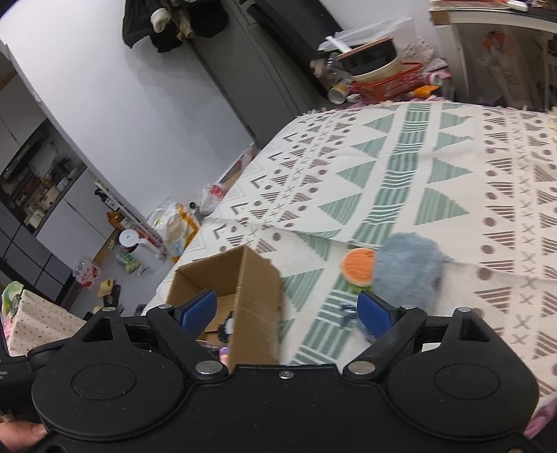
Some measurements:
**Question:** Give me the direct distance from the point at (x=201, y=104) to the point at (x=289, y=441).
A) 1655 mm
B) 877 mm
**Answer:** A

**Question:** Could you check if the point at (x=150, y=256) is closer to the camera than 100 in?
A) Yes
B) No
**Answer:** A

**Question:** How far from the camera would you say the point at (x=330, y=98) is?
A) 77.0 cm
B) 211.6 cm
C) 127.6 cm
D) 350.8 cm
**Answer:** A

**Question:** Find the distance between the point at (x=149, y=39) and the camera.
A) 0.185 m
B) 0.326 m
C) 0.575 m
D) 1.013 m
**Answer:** D

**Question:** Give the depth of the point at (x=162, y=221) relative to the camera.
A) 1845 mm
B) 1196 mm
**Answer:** B

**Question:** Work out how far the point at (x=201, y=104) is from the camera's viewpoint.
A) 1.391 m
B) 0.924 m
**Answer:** A

